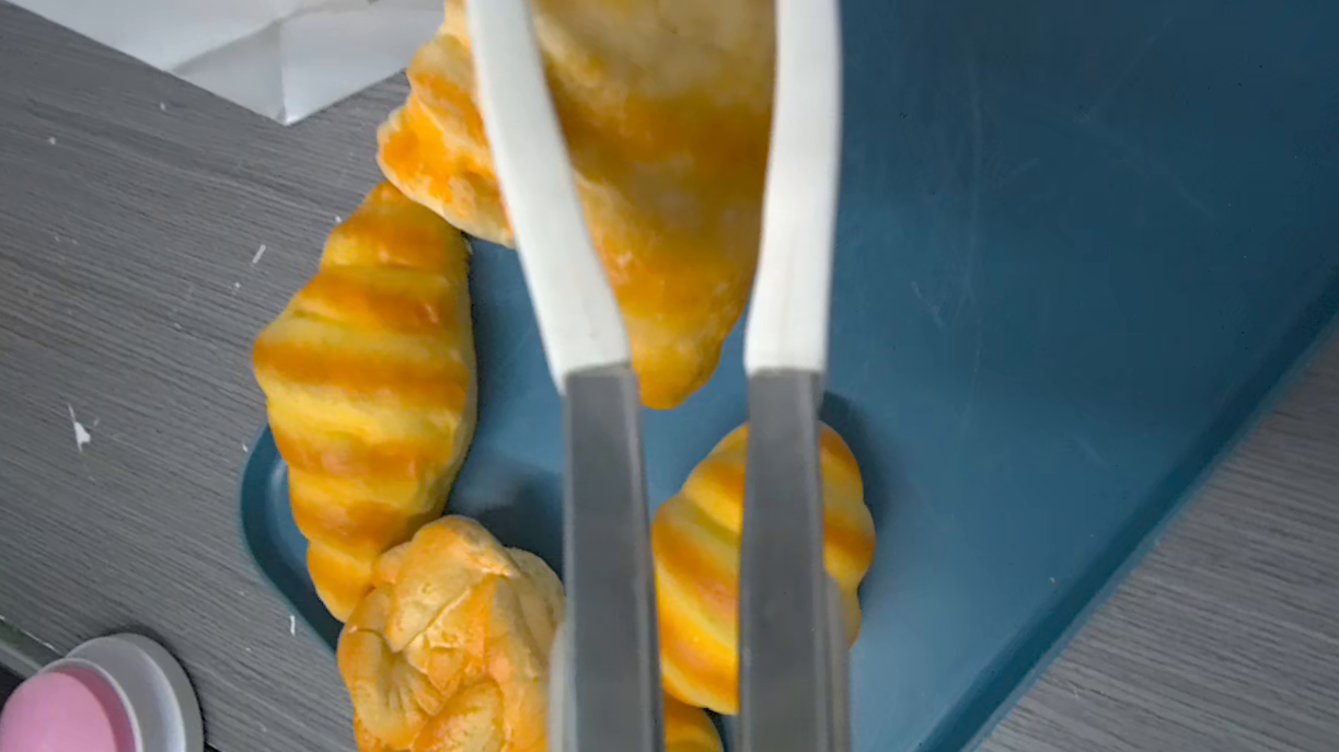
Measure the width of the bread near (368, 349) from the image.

66 mm

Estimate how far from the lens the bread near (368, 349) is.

239 mm

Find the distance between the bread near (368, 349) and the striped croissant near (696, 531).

124 mm

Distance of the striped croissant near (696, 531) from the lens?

204 mm

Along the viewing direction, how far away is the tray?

208 mm

